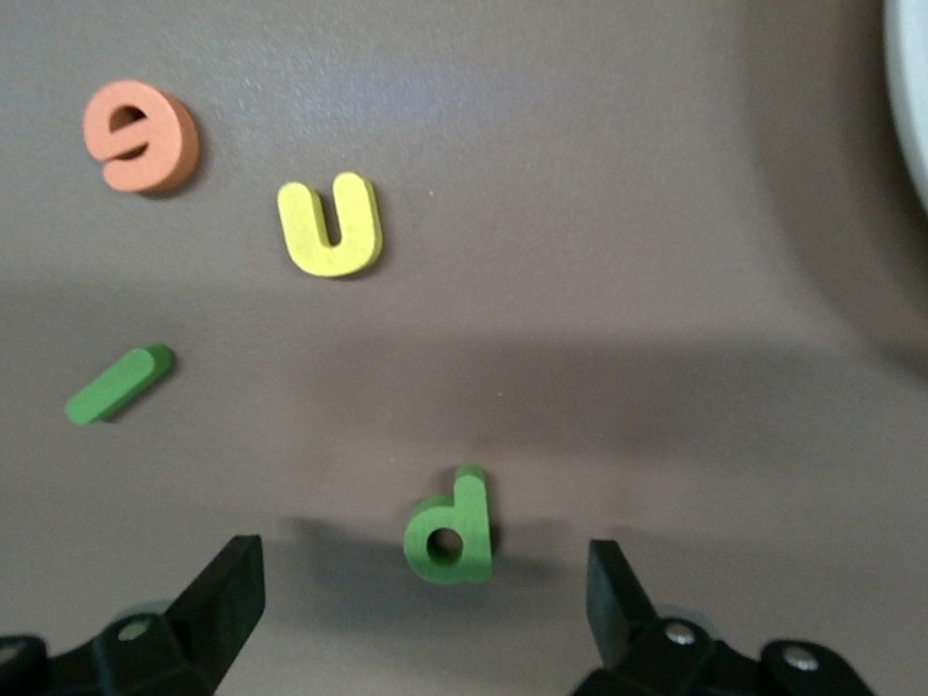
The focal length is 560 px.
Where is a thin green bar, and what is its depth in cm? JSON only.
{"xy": [139, 369], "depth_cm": 15.2}
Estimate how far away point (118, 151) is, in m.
0.140
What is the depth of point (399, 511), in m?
0.162
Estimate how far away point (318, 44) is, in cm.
13.9
